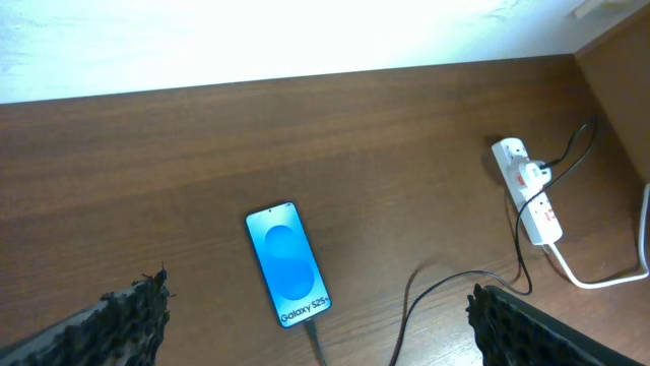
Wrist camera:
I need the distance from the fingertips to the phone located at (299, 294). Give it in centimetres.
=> ~36.7 centimeters
